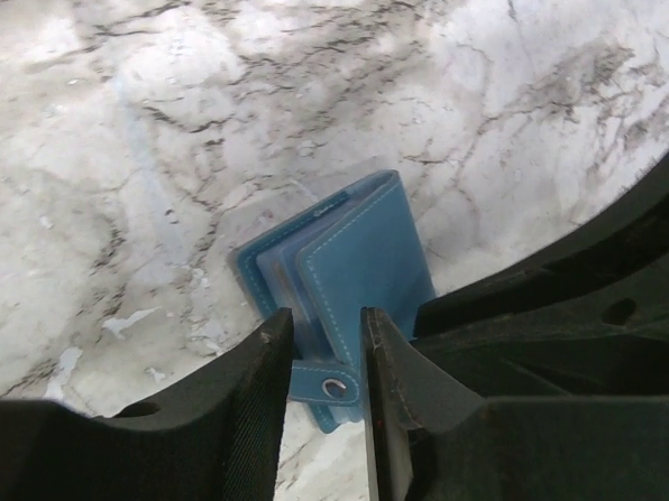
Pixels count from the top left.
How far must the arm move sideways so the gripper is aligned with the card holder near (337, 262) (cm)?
0.3 right

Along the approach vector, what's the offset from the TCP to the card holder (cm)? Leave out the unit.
3.3

